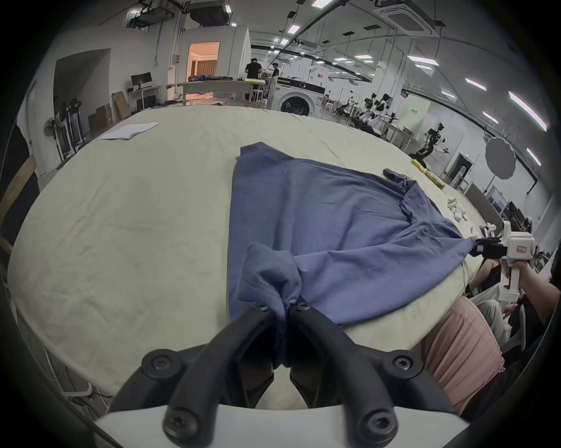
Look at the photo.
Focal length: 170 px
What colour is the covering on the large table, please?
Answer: The table covering is a pale cream colour.
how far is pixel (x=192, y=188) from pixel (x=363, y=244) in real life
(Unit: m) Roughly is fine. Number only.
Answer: 0.28
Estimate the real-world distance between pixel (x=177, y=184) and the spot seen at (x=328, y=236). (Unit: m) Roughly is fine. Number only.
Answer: 0.25
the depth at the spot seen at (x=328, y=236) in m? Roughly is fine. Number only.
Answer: 0.23
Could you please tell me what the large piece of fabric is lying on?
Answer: A cloth-covered table
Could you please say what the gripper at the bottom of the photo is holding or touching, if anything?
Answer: The blue fabric
